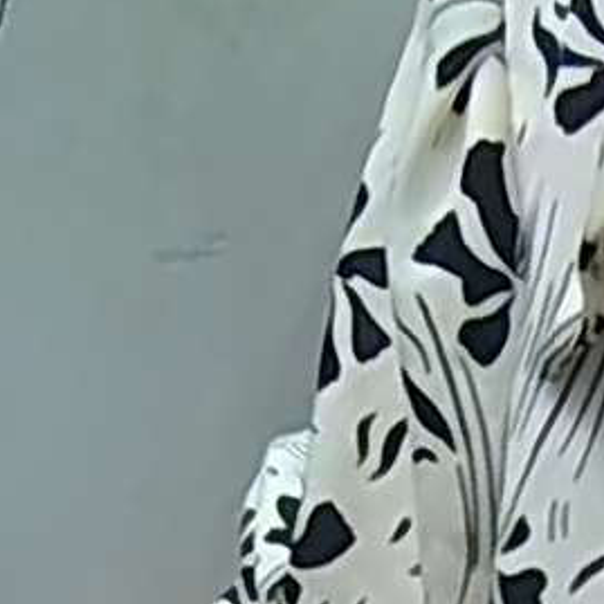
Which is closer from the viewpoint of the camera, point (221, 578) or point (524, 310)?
point (524, 310)

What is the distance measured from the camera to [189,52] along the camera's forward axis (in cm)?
180.7

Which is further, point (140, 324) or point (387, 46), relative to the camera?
point (387, 46)

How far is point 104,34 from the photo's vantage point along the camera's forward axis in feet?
5.437

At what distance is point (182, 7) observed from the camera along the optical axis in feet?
5.824

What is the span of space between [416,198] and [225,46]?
1.636 m

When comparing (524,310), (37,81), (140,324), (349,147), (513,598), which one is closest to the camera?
(513,598)

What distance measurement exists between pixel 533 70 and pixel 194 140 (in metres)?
1.599

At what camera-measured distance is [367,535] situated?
288mm

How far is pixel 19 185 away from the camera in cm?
158.0

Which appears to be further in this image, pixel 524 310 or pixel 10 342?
pixel 10 342

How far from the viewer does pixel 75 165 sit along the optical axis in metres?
1.658

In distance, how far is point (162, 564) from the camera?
1820 mm

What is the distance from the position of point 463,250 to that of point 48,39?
1358mm

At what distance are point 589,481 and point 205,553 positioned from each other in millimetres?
1692

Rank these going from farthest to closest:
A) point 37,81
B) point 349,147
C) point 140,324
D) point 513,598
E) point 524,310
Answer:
point 349,147, point 140,324, point 37,81, point 524,310, point 513,598

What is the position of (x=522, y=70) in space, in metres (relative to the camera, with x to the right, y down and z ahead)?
(0.038, -0.040, 0.262)

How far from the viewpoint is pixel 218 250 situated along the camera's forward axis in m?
1.888

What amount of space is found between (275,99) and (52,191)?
44.1 centimetres

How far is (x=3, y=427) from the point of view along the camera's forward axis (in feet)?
5.370

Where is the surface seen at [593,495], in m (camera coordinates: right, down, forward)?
(0.041, 0.027, 0.213)

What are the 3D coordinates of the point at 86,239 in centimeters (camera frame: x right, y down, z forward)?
(-24.6, -7.2, 169.3)

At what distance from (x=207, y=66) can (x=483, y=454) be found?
5.359 feet
